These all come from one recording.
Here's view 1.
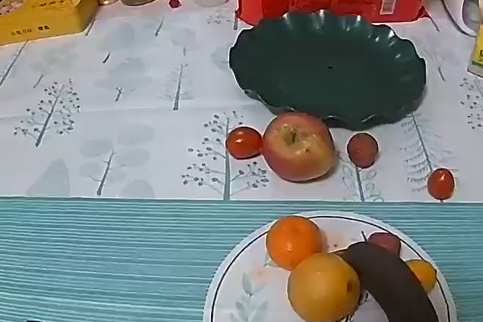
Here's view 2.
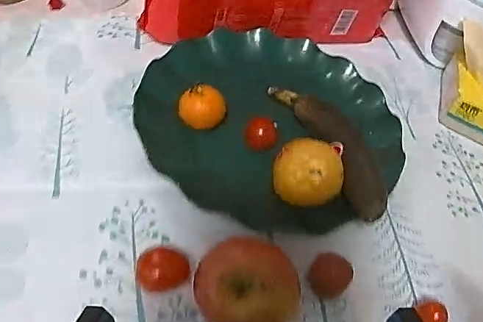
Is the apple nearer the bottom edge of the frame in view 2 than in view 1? yes
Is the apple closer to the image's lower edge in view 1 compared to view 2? no
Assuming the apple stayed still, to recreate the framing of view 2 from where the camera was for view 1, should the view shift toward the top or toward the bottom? toward the top
